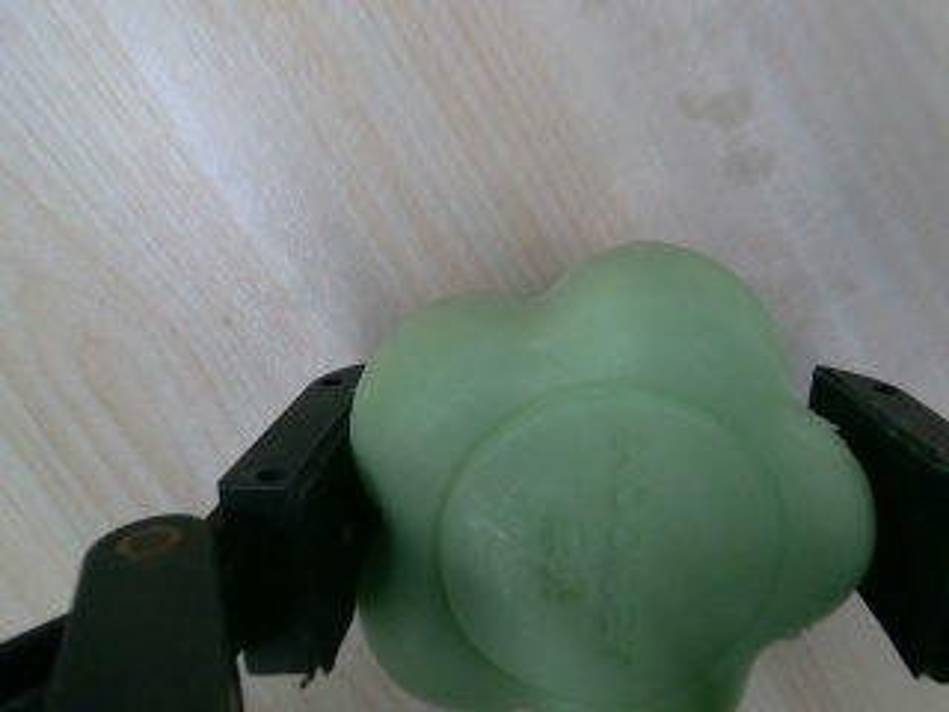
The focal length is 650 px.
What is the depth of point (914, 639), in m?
0.071
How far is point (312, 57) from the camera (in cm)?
10.5
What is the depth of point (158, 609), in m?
0.054
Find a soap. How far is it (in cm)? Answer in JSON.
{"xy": [624, 496], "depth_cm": 6.5}
